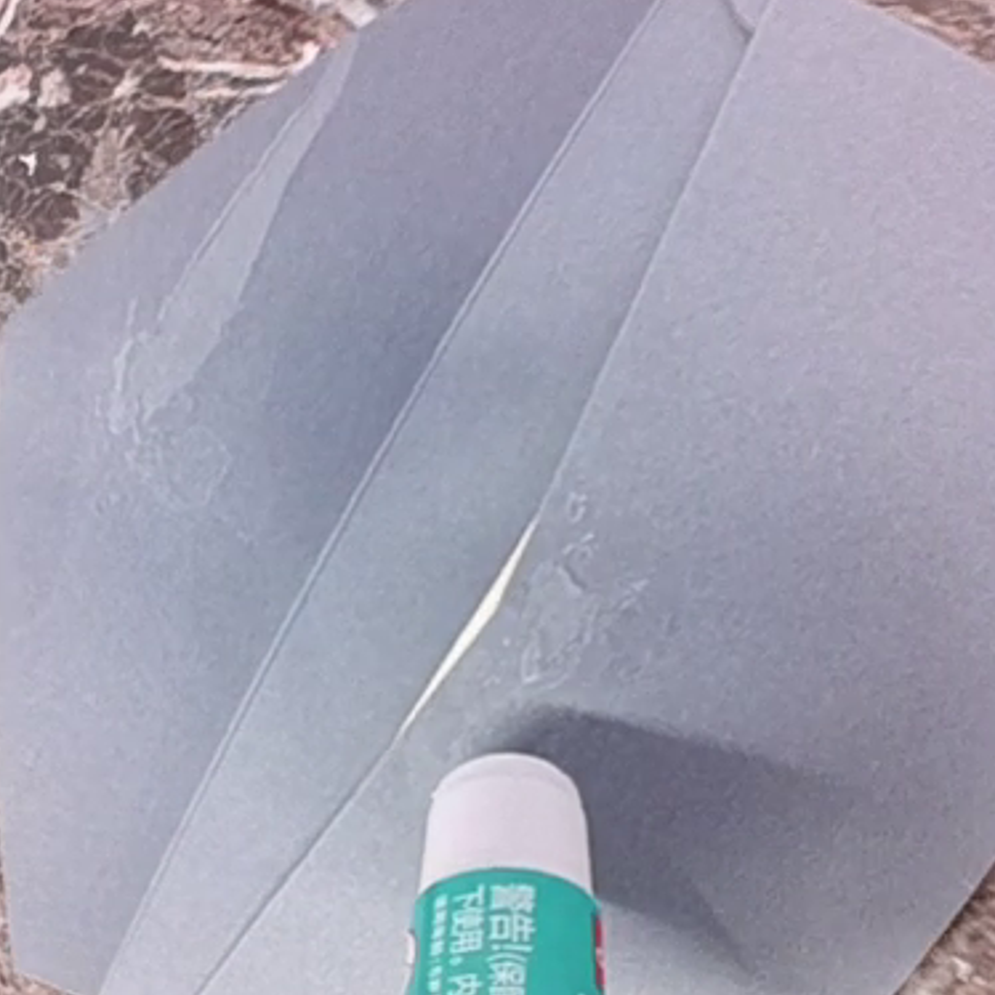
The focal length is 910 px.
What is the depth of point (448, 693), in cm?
13.4
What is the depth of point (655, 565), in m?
0.126
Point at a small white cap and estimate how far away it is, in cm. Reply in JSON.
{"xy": [506, 812], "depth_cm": 11.3}
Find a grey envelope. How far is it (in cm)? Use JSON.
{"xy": [932, 373], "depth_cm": 11.6}
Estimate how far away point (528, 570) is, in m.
0.130
